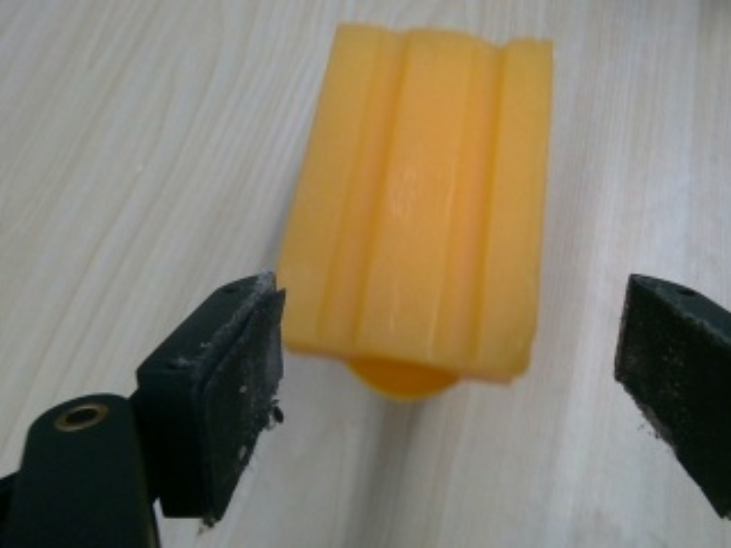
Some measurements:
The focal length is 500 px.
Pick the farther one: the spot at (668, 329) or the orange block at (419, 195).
It would be the orange block at (419, 195).
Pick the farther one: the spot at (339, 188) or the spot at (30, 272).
It would be the spot at (30, 272).
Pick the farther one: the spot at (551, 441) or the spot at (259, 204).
It would be the spot at (259, 204).
